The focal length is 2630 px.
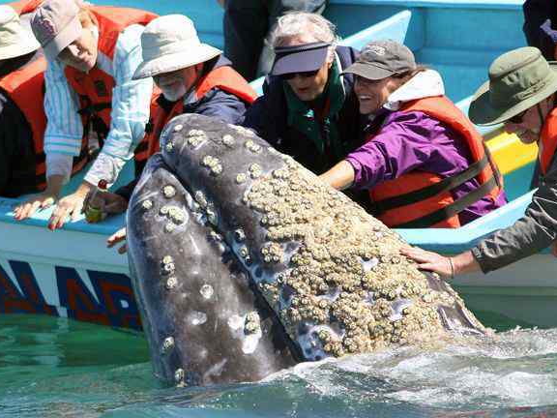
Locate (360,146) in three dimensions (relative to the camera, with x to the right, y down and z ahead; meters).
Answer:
(0.47, -0.36, 14.98)

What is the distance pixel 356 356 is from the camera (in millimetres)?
11070

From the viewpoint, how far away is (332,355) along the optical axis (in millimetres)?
11070

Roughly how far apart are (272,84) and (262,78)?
384cm

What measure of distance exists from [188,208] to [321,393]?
1064 mm

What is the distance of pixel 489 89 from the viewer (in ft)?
43.9

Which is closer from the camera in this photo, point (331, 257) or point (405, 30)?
point (331, 257)

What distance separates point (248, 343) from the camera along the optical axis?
11.1 meters

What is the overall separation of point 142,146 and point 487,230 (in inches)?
163

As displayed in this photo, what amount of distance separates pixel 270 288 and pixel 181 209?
576 millimetres

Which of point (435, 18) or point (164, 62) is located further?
point (435, 18)

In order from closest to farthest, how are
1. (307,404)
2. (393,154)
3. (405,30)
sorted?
(307,404) < (393,154) < (405,30)

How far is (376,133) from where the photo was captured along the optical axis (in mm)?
14734

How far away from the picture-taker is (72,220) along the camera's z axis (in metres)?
16.8

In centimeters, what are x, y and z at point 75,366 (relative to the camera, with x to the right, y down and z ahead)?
(-123, 95, 1595)

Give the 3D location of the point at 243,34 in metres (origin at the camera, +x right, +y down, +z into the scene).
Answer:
(-0.29, -1.44, 21.75)

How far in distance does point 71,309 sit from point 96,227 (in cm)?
169

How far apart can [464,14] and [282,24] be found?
7.28 meters

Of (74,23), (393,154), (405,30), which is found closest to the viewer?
(393,154)

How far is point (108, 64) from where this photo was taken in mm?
17220

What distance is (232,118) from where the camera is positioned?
15.4 meters

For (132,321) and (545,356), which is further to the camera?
(132,321)

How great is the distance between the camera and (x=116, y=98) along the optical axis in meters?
16.5
